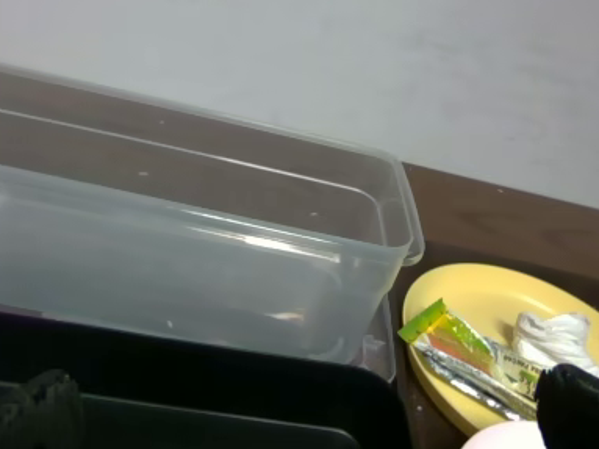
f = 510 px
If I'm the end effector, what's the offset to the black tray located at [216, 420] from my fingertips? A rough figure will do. Left: 5 centimeters; down: 14 centimeters; forward: 12 centimeters.
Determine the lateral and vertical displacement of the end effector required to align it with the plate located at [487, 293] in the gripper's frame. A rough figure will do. Right: 14 centimeters; down: 16 centimeters.
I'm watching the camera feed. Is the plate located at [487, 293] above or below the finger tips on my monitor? Above.
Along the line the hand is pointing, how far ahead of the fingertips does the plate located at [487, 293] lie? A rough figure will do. Approximately 27 centimeters.
